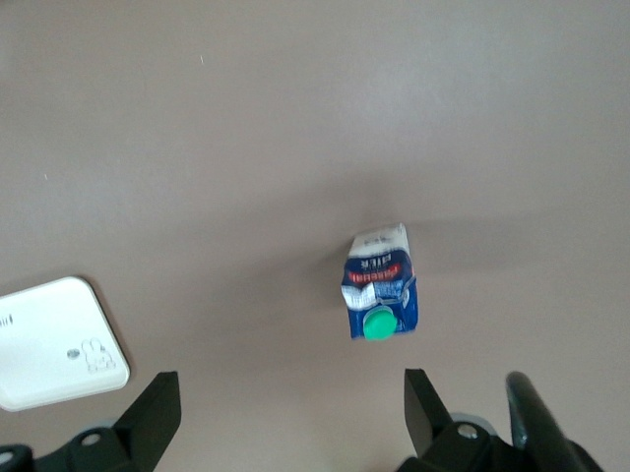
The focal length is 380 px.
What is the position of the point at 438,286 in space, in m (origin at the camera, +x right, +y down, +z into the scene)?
(0.180, 0.073, 0.566)

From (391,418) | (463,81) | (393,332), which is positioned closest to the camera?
(393,332)

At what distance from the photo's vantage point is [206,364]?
66.1cm

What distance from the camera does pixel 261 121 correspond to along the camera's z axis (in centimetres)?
53.8

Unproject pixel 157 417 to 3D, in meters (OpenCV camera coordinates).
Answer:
(-0.054, 0.061, 0.128)

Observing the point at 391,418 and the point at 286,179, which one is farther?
the point at 391,418

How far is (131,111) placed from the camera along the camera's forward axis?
1.839 ft

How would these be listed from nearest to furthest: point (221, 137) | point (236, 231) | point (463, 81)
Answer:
point (463, 81)
point (221, 137)
point (236, 231)

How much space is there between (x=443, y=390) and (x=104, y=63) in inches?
28.30

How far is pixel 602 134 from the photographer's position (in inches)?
18.94

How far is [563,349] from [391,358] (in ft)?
0.837

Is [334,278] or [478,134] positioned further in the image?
[334,278]

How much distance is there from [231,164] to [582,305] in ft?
1.794

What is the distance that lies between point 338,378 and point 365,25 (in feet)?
1.734

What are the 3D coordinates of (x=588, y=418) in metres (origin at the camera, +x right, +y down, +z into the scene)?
(0.421, 0.282, 0.588)

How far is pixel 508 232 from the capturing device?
0.530 m

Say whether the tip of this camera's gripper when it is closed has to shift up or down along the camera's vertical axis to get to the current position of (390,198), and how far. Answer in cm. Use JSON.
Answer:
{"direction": "up", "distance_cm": 11.6}

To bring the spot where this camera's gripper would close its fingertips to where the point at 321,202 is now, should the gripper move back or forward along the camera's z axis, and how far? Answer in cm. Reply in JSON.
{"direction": "forward", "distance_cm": 39.3}

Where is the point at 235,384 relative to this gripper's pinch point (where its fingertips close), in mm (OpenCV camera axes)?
(-132, 198, 500)

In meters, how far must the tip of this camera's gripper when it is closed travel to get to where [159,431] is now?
0.055

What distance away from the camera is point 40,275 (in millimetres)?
661

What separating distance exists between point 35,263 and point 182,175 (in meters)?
0.327

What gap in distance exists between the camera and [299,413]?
0.661 m

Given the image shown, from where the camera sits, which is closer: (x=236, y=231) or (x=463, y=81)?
(x=463, y=81)

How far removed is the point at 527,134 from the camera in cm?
49.4

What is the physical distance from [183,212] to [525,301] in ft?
1.739

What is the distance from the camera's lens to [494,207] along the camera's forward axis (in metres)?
0.524
